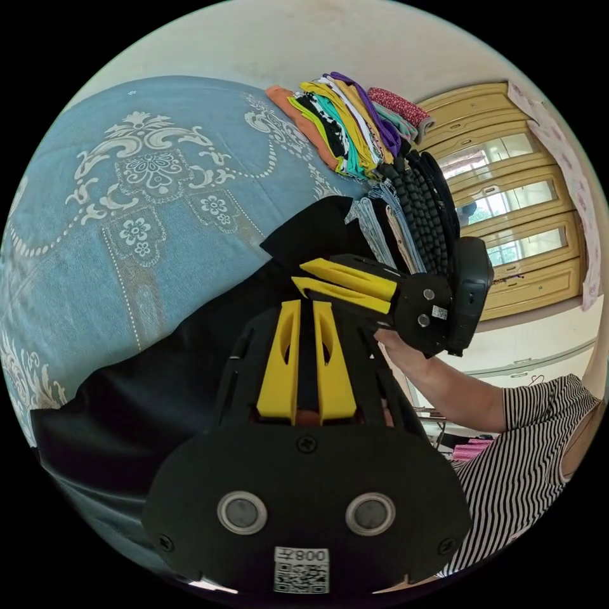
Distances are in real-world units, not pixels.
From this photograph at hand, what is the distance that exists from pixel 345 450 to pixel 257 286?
262 millimetres

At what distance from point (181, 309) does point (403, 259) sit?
2.404 feet

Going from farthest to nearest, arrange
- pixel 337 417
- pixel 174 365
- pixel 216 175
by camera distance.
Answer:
1. pixel 216 175
2. pixel 174 365
3. pixel 337 417

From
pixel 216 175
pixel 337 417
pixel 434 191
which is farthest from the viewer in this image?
pixel 434 191

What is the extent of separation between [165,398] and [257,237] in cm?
29.0

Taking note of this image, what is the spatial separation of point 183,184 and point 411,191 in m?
0.656

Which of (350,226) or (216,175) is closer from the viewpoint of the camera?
(216,175)

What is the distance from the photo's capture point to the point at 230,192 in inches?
10.96

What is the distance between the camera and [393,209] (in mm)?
549

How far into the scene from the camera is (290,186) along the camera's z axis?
0.392 m

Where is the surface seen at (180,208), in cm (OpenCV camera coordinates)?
(-20.5, -16.2, 21.3)

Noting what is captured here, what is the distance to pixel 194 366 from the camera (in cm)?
18.1

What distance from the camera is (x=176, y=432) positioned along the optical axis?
0.474 feet

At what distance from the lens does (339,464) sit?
0.041m

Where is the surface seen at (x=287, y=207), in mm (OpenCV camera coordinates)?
(-49, -237, 369)

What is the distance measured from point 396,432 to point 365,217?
72.9 centimetres

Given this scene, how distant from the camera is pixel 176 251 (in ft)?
0.674

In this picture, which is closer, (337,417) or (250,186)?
(337,417)

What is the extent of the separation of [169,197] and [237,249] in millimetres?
153

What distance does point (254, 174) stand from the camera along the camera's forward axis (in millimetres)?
323

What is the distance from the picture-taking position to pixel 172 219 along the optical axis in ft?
0.669

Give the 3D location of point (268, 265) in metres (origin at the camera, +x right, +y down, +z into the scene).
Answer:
(-0.071, -0.079, 0.304)

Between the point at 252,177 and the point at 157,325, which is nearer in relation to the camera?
the point at 157,325
